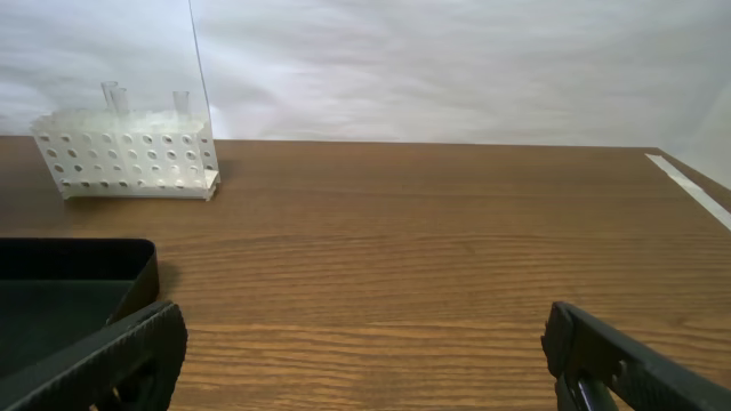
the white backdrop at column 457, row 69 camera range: 22.5 inches
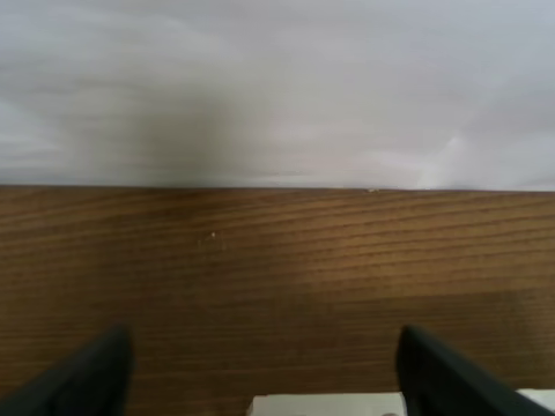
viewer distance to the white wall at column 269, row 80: 7.7 inches
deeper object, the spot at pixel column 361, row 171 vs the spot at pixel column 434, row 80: the spot at pixel column 361, row 171
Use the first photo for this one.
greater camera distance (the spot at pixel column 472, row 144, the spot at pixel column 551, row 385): the spot at pixel column 472, row 144
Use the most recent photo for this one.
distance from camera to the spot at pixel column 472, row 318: 9.3 inches
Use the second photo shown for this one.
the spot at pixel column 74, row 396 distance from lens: 2.6 inches
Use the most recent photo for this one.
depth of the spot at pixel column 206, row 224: 9.9 inches
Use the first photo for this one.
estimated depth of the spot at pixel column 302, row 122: 24.0 inches
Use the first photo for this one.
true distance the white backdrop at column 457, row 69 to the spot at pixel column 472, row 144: 5.2 inches
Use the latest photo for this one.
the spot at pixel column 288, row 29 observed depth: 6.8 inches
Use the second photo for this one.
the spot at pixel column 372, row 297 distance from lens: 9.3 inches
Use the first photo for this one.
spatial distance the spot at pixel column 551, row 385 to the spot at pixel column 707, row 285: 9.0 inches
